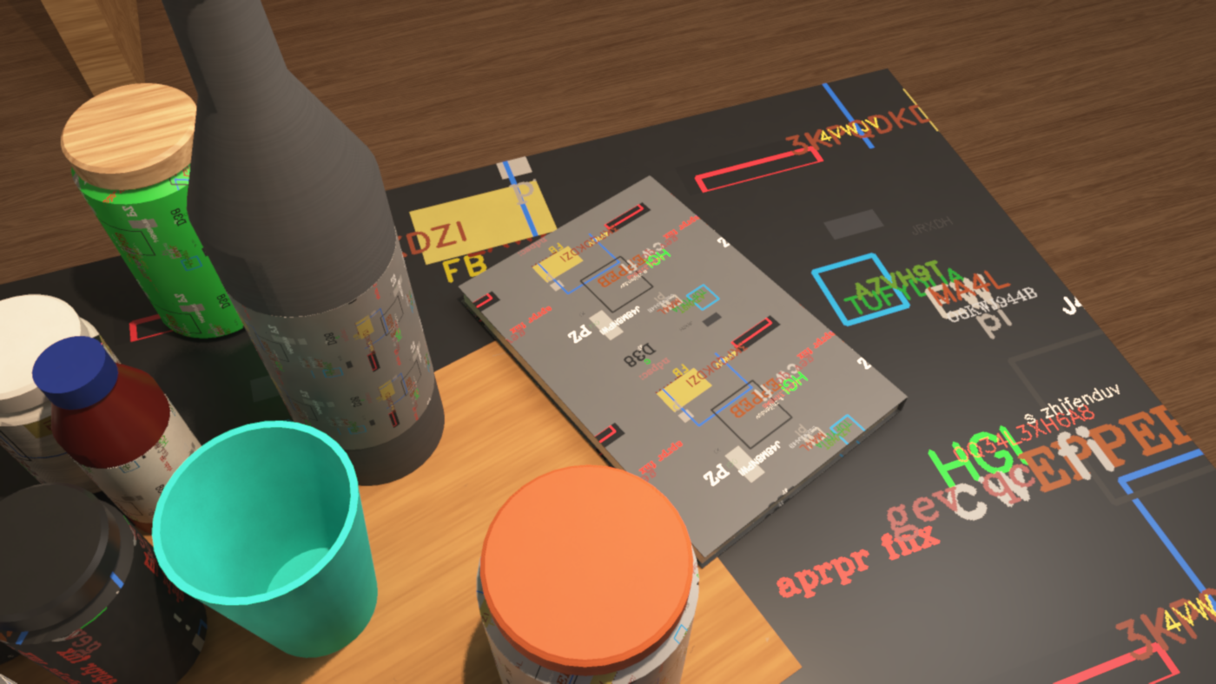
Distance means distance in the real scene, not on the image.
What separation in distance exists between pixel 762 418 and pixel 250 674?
287 millimetres

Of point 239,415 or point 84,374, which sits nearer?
point 84,374

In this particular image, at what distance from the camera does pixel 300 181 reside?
0.348 meters

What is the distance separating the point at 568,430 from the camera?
52.9 centimetres

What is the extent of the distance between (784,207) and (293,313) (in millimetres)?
354

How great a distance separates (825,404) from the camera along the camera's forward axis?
52.1 centimetres

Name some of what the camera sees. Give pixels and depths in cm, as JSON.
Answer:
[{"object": "cup", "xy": [271, 536], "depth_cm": 46.1}, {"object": "jar", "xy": [588, 582], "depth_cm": 35.8}]

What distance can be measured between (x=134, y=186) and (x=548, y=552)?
27.9 cm

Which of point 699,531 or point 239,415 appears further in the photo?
point 239,415

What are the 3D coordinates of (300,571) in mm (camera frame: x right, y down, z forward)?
(-154, 115, 477)

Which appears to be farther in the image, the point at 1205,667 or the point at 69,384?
the point at 1205,667

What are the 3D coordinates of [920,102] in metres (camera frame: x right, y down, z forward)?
(0.577, -0.442, 1.754)

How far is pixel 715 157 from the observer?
0.657 meters

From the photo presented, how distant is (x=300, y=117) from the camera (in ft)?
1.123

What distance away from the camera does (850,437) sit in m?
0.509

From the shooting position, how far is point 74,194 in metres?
1.620

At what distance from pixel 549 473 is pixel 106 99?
30.8 centimetres

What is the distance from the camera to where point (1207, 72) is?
5.916ft
